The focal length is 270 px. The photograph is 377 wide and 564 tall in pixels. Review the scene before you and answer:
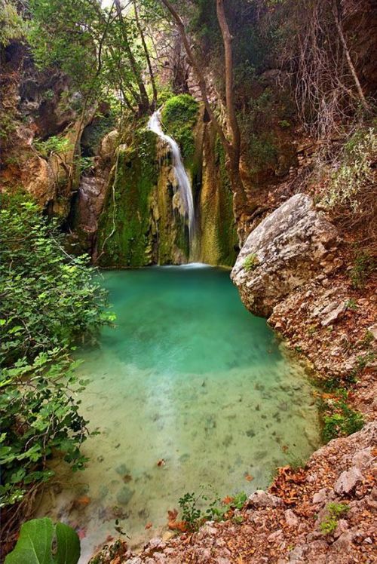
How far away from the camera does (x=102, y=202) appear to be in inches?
450

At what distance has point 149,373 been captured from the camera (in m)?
3.76

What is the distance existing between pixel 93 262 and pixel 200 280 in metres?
4.83

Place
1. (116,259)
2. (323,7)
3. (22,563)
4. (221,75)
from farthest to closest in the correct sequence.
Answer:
1. (116,259)
2. (221,75)
3. (323,7)
4. (22,563)

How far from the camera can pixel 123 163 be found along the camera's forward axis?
10.5 metres

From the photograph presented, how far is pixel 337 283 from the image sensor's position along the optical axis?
3.68 meters

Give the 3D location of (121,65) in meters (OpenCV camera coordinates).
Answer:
(-2.18, -6.99, 8.55)

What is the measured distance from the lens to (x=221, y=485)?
2121 millimetres

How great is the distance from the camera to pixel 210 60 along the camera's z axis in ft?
22.5

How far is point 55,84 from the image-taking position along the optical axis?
11.1 m

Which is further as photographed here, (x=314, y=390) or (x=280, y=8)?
(x=280, y=8)

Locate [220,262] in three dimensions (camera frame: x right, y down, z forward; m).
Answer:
(1.10, -0.66, 9.10)

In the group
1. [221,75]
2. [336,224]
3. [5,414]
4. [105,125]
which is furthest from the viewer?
[105,125]

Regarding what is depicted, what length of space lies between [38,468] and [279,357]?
10.0 feet

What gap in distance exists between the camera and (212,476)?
2215mm

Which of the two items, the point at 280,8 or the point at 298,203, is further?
the point at 280,8

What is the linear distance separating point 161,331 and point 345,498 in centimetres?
401

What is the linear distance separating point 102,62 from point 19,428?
1003 cm

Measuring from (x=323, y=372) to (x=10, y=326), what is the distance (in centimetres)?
373

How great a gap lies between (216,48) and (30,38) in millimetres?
4861

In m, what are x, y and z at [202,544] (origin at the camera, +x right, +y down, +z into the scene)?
(0.08, 1.49, 1.50)

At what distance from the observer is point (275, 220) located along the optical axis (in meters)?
4.61

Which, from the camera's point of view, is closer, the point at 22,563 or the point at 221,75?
the point at 22,563
